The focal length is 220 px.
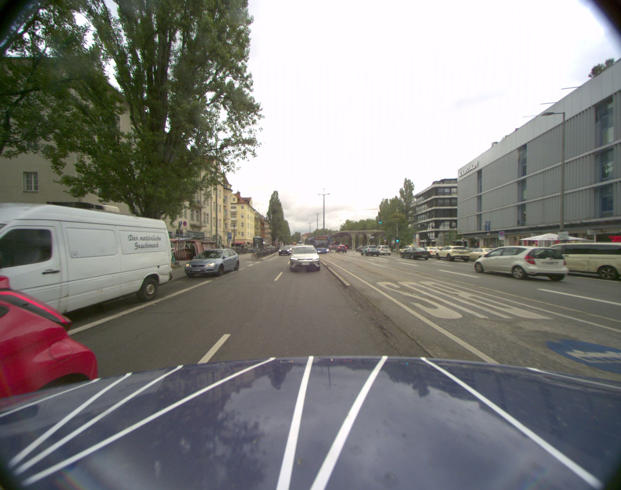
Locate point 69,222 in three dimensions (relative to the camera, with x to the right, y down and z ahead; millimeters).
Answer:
(-4952, -506, 4464)

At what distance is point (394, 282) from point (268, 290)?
5123 mm

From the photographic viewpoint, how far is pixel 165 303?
667 centimetres

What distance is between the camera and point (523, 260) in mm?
9907

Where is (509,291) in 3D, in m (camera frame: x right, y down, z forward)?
(7.31, 1.63, 8.07)

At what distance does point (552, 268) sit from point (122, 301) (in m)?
15.1

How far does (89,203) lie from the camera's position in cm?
2063

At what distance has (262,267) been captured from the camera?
1677 centimetres

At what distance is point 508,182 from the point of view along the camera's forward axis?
38149 millimetres

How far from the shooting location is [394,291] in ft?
23.9

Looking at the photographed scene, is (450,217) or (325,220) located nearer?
(325,220)

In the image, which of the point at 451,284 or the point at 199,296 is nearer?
the point at 199,296

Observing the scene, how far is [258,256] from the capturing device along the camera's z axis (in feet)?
89.6

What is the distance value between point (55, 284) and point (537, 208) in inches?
1884

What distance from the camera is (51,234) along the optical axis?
4.09 meters

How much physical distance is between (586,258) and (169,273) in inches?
779

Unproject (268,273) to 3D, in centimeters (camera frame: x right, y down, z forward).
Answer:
(-259, 158, 1320)

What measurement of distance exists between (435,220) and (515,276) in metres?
69.6

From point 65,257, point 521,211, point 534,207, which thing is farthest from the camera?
point 521,211

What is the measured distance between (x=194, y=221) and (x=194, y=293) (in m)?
39.2

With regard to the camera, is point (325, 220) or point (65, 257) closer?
point (65, 257)

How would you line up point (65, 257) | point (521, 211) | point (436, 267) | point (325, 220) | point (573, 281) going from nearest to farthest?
point (65, 257) < point (573, 281) < point (436, 267) < point (521, 211) < point (325, 220)

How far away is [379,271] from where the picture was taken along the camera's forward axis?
12.6 meters
